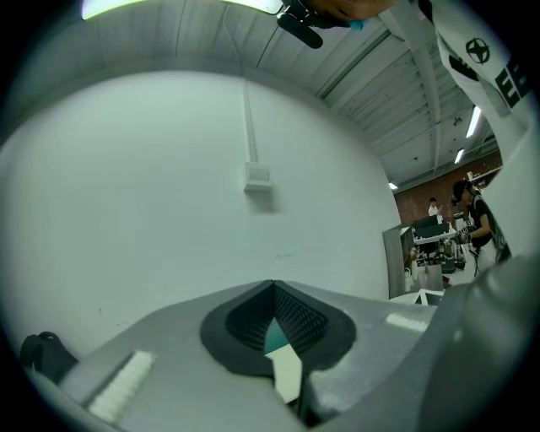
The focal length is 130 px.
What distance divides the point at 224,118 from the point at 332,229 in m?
0.663

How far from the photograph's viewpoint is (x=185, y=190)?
31.4 cm

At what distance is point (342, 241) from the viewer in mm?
555

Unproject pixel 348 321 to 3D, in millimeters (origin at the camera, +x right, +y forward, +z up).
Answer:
(35, 44, -48)

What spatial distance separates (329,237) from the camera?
1.696 feet

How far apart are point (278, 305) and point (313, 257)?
1.296 feet

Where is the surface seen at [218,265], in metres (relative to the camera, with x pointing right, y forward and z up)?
(-0.137, 0.310, -0.126)

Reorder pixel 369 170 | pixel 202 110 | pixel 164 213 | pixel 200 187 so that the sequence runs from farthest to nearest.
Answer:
pixel 369 170, pixel 202 110, pixel 200 187, pixel 164 213

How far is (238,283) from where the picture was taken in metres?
0.318

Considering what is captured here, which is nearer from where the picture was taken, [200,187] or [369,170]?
[200,187]

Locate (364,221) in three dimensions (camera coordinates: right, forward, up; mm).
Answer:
(587, 705, -26)

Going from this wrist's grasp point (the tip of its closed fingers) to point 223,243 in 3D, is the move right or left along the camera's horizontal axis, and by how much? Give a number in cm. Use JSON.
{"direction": "left", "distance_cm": 13.8}

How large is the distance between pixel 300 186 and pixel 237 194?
0.267 meters

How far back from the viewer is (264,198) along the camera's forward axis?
16.56 inches

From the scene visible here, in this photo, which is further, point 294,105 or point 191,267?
point 294,105

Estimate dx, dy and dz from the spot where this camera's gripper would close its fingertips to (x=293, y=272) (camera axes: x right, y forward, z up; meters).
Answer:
(0.064, 0.289, -0.131)

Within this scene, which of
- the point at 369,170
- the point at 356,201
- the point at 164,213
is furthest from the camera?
the point at 369,170

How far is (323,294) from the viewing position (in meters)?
0.074

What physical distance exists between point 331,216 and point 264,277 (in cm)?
40.0

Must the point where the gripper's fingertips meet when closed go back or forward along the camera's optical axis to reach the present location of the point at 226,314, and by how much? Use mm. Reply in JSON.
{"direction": "back", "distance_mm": 56}

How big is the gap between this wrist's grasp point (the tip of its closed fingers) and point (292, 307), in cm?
3.5

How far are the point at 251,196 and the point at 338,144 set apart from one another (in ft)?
2.864

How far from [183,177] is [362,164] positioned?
4.302 feet

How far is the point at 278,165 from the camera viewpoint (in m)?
0.487

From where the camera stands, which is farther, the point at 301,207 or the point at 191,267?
the point at 301,207

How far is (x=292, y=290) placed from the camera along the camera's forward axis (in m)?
0.086

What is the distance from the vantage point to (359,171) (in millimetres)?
873
